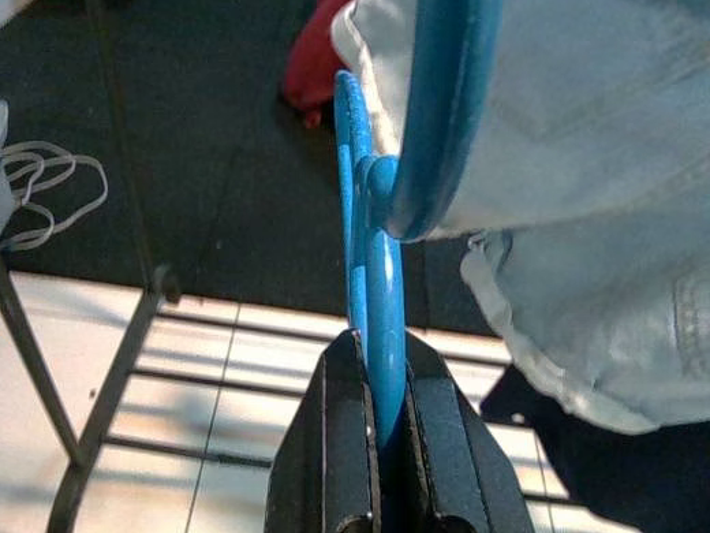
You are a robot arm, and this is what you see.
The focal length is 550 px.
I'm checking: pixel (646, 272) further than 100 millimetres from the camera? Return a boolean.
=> true
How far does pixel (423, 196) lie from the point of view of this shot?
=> 66 millimetres
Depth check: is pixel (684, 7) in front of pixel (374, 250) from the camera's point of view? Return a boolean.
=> false
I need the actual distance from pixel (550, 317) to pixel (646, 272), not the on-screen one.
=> 69 millimetres
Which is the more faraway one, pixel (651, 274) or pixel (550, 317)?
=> pixel (550, 317)
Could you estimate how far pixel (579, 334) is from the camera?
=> 340 millimetres
